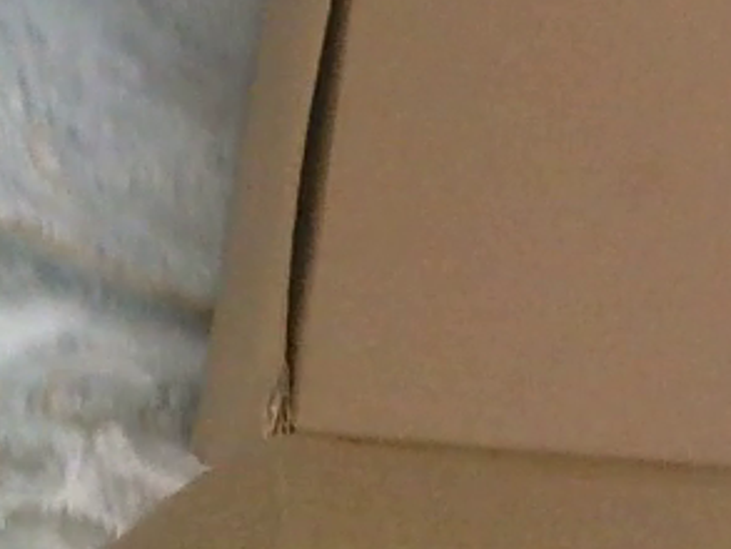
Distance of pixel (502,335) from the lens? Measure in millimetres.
215 mm
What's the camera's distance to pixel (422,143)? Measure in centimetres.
21.6 cm
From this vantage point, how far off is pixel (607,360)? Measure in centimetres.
22.3 cm
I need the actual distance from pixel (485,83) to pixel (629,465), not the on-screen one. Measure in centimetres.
9.4 cm
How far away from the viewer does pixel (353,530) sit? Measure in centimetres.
18.2 cm
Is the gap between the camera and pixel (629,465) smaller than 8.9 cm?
no
